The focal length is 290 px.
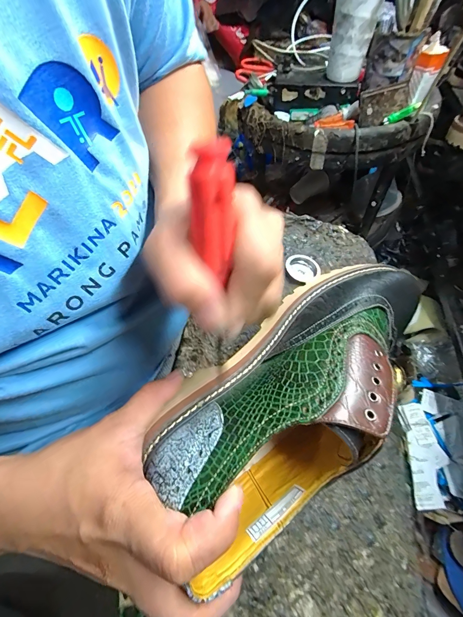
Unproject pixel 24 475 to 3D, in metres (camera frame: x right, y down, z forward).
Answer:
(-0.119, 0.096, 0.165)

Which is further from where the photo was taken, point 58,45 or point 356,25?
point 356,25

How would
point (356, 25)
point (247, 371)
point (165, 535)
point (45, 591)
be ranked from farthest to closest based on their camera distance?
point (45, 591)
point (356, 25)
point (247, 371)
point (165, 535)

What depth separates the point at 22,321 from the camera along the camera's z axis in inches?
6.80

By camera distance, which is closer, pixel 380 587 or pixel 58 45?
pixel 58 45

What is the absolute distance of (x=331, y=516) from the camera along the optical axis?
255mm

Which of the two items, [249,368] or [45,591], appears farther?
[45,591]

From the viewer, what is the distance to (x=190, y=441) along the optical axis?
0.178m

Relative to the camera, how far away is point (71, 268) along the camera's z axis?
7.07 inches

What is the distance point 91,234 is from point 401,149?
59.6 cm

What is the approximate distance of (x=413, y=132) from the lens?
0.523m

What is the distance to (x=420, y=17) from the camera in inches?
17.91

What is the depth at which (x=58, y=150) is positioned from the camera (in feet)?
0.500

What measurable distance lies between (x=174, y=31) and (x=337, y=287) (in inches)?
10.45

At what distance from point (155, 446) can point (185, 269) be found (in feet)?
0.408

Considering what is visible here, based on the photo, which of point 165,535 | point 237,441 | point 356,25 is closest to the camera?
point 165,535

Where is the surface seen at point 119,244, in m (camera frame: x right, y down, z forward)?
(-0.076, -0.043, 0.193)

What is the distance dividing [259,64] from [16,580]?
1255mm

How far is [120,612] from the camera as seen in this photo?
0.562 meters

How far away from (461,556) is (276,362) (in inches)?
23.26

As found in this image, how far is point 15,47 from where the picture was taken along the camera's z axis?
0.129 m

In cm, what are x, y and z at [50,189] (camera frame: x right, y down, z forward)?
(-9.9, -6.5, 15.8)

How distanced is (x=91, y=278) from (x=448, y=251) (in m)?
0.938
